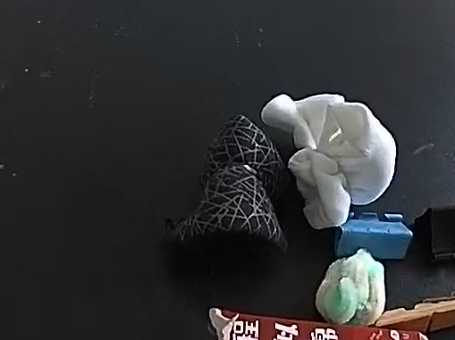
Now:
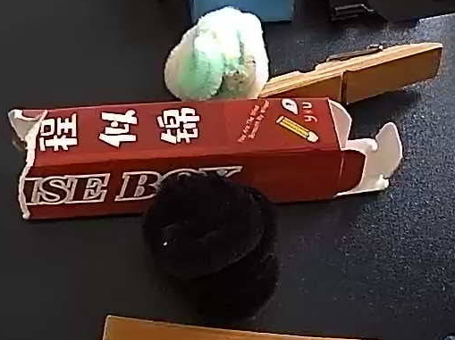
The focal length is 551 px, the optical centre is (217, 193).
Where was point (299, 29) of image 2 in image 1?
[407, 266]
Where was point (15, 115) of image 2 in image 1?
[215, 312]
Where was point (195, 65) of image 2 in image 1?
[339, 299]
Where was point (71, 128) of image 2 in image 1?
[254, 331]
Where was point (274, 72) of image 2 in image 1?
[388, 306]
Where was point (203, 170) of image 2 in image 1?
out of view
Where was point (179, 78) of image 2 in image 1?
[326, 305]
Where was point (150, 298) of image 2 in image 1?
out of view
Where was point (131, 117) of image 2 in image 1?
[294, 330]
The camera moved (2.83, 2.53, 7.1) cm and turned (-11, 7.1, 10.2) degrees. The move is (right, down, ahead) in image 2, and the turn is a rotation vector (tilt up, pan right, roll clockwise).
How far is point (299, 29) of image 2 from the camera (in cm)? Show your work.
Same point in image 1: (407, 266)
Lens distortion: too large to triangulate
Estimated depth ≈ 16.4 cm
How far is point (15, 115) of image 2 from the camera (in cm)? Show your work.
Same point in image 1: (215, 312)
Lens distortion: too large to triangulate
Estimated depth ≈ 12.5 cm
